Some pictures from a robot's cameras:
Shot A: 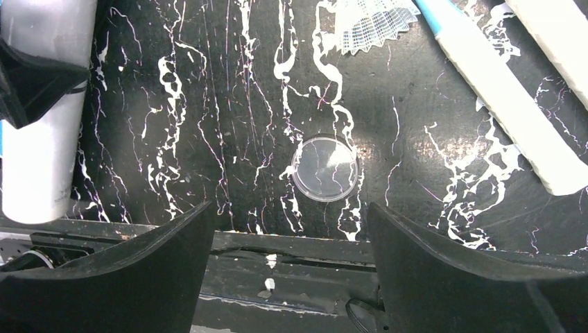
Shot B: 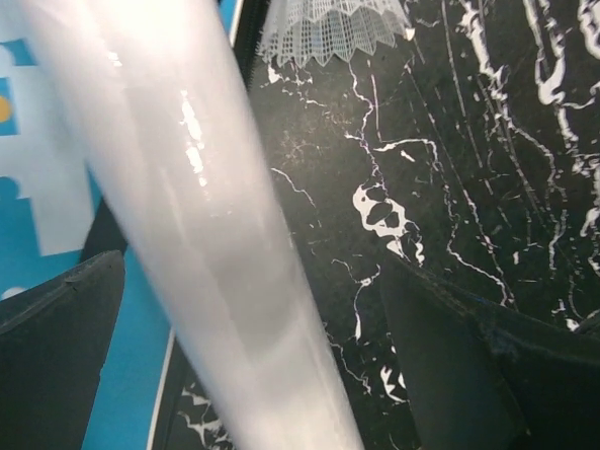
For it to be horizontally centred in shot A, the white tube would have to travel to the left.
